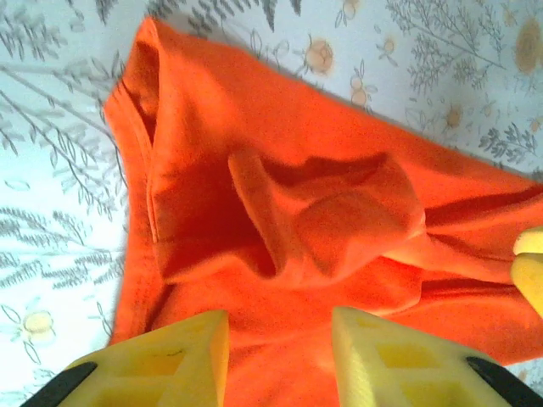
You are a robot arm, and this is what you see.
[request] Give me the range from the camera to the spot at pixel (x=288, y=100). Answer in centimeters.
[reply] 17.0 centimetres
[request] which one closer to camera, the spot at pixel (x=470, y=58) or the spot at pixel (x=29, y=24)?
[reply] The spot at pixel (x=29, y=24)
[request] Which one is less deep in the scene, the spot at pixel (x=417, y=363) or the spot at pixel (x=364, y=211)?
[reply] The spot at pixel (x=417, y=363)
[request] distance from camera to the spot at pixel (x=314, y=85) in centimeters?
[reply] 19.3 centimetres
